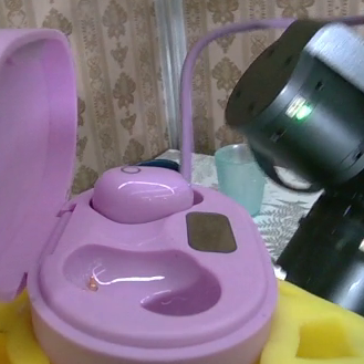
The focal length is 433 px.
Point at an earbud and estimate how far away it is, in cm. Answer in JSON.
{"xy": [142, 194], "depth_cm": 8.5}
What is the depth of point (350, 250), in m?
0.212
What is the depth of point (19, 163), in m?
0.083
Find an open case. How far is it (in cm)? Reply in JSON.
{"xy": [158, 321], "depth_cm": 5.5}
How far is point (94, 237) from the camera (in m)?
0.076
